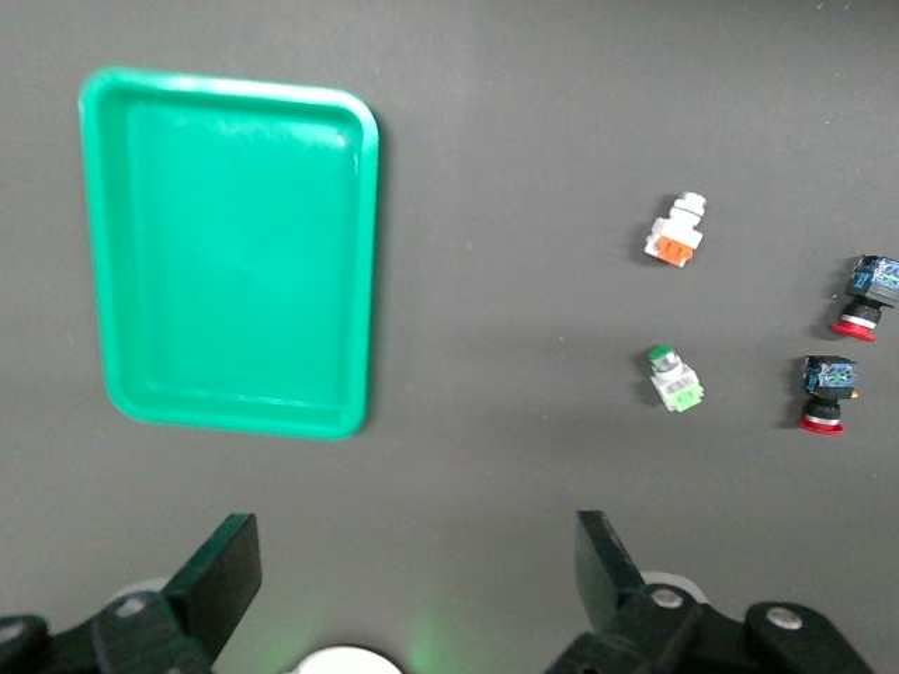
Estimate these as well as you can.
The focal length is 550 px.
object width the green tray ... 10.5in
distance from the white green-capped button located at (674, 381) to the green tray located at (232, 253) ... 17.8in
